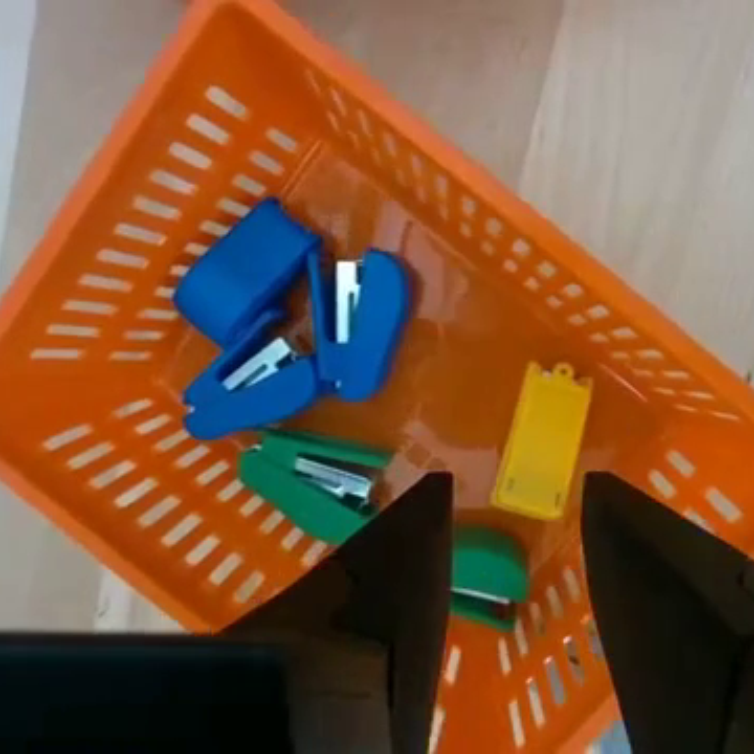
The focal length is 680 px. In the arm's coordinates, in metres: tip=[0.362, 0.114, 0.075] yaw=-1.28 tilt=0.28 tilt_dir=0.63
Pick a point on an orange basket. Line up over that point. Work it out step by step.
Orange basket: pixel (258, 122)
Spot straight below the gripper: (517, 441)
Gap right in the picture ≈ -0.061 m
Gap up in the picture ≈ 0.078 m
Picture right, in the arm's axes = (cos(yaw), sin(yaw)) = (cos(-1.28), sin(-1.28)) = (0.287, -0.958)
Picture up, in the arm's axes = (-sin(yaw), cos(yaw)) = (0.958, 0.287)
Move = gap right × picture right + gap up × picture up = -0.061 × (0.287, -0.958) + 0.078 × (0.958, 0.287) = (0.057, 0.081) m
Target = tip + move = (0.362, 0.114) + (0.057, 0.081) = (0.419, 0.195) m
Length of the move = √(0.057² + 0.081²) = 0.099 m
Already lined up (within 0.02 m)? 0.099 ≥ 0.02, so no
